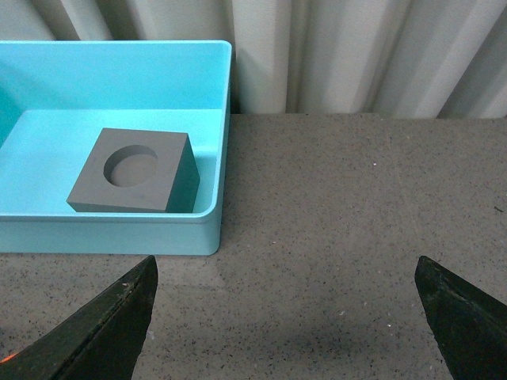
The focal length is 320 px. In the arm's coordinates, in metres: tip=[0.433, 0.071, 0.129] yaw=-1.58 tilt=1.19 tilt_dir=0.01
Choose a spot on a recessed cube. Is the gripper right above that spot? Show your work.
Recessed cube: pixel (136, 170)
Where the gripper would land: (273, 373)
Gap right in the image ≈ -0.126 m
Gap up in the image ≈ 0.159 m
Image right, in the arm's axes = (cos(yaw), sin(yaw)) = (cos(-1.58), sin(-1.58)) = (-0.009, -1.000)
Image up, in the arm's axes = (-sin(yaw), cos(yaw)) = (1.000, -0.009)
Move = gap right × image right + gap up × image up = -0.126 × (-0.009, -1.000) + 0.159 × (1.000, -0.009) = (0.160, 0.125) m
New position = tip + move = (0.433, 0.071) + (0.160, 0.125) = (0.593, 0.196) m
Distance to move = √(0.160² + 0.125²) = 0.203 m
Lined up (within 0.02 m)? 0.203 ≥ 0.02, so no
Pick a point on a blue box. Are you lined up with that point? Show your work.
Blue box: pixel (66, 91)
Where the gripper would land: (273, 373)
Gap right in the image ≈ -0.272 m
Gap up in the image ≈ 0.327 m
Image right, in the arm's axes = (cos(yaw), sin(yaw)) = (cos(-1.58), sin(-1.58)) = (-0.009, -1.000)
Image up, in the arm's axes = (-sin(yaw), cos(yaw)) = (1.000, -0.009)
Move = gap right × image right + gap up × image up = -0.272 × (-0.009, -1.000) + 0.327 × (1.000, -0.009) = (0.329, 0.269) m
New position = tip + move = (0.433, 0.071) + (0.329, 0.269) = (0.762, 0.340) m
Distance to move = √(0.329² + 0.269²) = 0.425 m
Lined up (within 0.02 m)? 0.425 ≥ 0.02, so no
